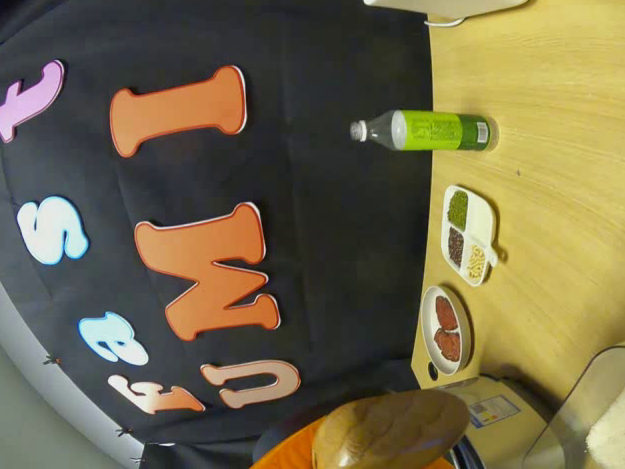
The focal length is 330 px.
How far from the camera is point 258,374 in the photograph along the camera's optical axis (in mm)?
936

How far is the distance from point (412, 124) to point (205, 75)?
0.457 meters

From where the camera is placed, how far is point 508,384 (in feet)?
1.019

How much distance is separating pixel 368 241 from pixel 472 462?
60.6 cm

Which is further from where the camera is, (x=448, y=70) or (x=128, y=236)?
(x=128, y=236)

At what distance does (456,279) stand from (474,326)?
0.408 ft

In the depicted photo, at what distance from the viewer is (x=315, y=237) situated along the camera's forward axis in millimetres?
751

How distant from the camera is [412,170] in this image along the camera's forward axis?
27.39 inches

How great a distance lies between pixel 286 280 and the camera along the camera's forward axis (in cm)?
79.4

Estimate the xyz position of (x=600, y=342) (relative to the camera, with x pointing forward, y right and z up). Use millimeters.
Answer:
(229, 322, -125)

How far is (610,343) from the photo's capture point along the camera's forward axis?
0.213m

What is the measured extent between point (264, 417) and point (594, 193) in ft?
4.046

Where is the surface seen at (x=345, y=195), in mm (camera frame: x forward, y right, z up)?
(714, 73, 100)

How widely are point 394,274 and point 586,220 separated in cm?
57.7

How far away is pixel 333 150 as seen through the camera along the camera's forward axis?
0.669m

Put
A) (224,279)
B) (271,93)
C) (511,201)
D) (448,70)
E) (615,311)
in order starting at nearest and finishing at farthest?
(615,311) < (511,201) < (448,70) < (271,93) < (224,279)

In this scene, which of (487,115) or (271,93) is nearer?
(487,115)

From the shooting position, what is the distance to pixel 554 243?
0.322 meters

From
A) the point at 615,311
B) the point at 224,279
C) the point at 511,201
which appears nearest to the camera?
the point at 615,311

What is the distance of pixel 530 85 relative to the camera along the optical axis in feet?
0.989

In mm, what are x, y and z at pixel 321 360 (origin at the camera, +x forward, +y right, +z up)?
(922, 23, -442)

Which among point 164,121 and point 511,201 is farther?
point 164,121

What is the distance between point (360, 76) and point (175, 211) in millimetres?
525
